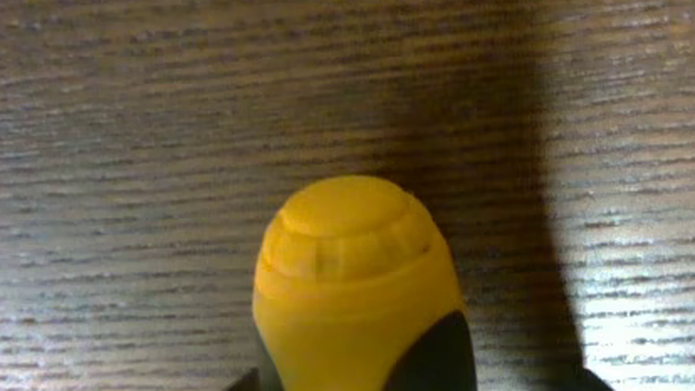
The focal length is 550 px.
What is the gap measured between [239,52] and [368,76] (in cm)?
1.9

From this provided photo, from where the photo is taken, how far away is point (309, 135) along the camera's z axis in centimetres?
8.4

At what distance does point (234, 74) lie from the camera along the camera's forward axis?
8.3 cm

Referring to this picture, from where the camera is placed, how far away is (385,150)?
8.3 cm

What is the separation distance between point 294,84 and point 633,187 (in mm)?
54

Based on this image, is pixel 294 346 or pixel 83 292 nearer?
pixel 294 346

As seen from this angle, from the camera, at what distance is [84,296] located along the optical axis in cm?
9.9

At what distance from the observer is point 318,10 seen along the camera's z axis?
0.078 m

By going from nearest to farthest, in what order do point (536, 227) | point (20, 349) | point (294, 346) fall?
point (294, 346) < point (536, 227) < point (20, 349)

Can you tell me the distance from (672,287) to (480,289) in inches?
1.24

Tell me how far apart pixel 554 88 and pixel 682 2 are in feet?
0.068

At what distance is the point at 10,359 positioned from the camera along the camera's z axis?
0.348 ft

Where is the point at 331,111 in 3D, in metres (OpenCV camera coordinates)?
(-0.002, -0.013, 0.082)

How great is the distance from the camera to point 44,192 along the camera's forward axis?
0.094 metres

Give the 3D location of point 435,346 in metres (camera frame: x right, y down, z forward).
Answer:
(0.010, 0.018, 0.063)

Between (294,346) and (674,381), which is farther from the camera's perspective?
(674,381)

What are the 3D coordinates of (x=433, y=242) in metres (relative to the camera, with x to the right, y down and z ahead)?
(0.011, 0.006, 0.065)

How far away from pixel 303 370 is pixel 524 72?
0.050 m

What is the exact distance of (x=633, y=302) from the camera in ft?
0.278

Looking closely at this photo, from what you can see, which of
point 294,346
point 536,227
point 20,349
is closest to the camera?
point 294,346

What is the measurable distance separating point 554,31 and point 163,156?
0.062 m

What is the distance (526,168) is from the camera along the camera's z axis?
80 millimetres
